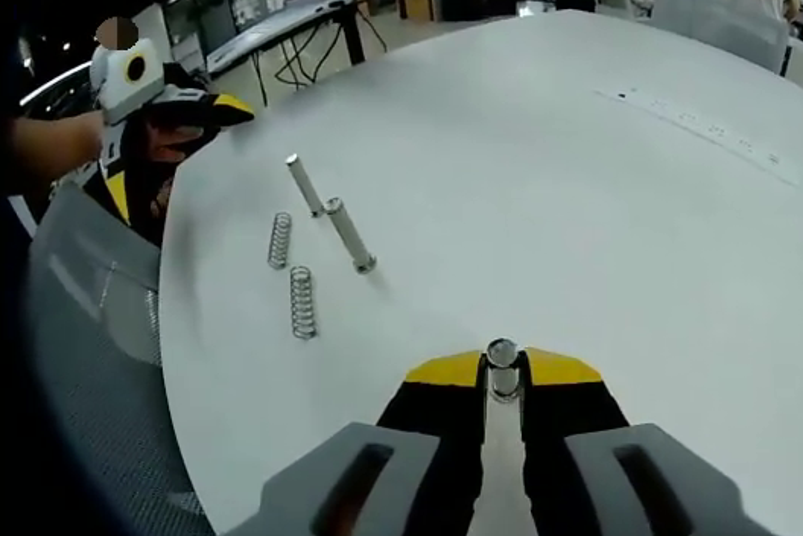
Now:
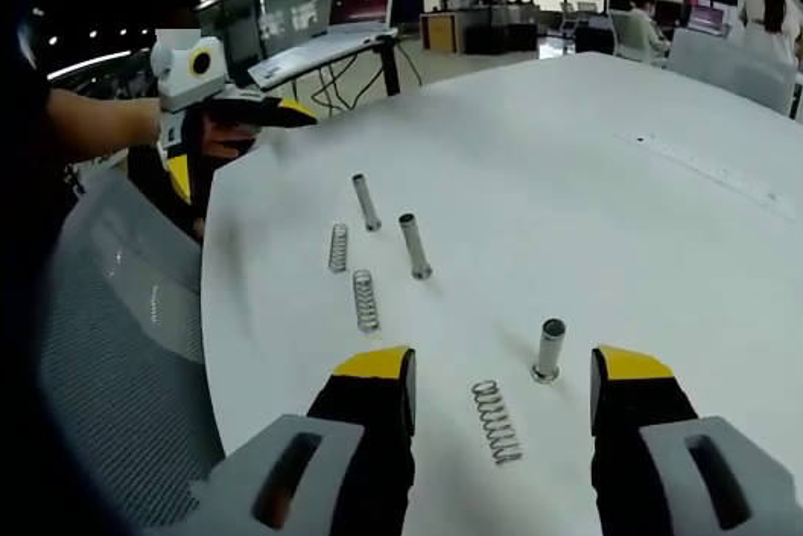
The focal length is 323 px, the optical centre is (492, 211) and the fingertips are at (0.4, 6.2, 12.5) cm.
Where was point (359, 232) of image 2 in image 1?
[303, 220]
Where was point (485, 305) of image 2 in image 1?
[437, 300]
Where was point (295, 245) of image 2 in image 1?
[242, 240]
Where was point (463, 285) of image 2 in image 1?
[411, 277]
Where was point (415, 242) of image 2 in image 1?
[351, 233]
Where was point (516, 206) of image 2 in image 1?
[479, 176]
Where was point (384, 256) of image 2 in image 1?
[326, 248]
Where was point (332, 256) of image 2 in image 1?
[272, 250]
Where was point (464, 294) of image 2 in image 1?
[412, 288]
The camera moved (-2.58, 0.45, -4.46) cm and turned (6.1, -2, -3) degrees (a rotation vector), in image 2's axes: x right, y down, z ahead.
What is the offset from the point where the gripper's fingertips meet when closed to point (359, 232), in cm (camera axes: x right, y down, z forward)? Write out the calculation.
Match in image 1: (303, 220)
Lens distortion: too large to triangulate
Depth by eye ~ 29.7 cm
Right of the camera ~ -13.0 cm
Down from the camera ~ 2.0 cm
From the fingertips = (right, down, depth) - fingertips = (-13.0, 2.0, 29.7) - (0.4, 6.2, 12.5) = (-13.4, -4.2, 17.2) cm
Between the fingers? no
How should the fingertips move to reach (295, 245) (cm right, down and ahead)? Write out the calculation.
Match in image 1: (242, 240)
Lens distortion: too large to triangulate
Depth by eye ~ 28.3 cm
Right of the camera ~ -20.0 cm
Down from the camera ~ 3.5 cm
From the fingertips = (right, down, depth) - fingertips = (-20.0, 3.5, 28.3) - (0.4, 6.2, 12.5) = (-20.4, -2.7, 15.8) cm
Between the fingers? no
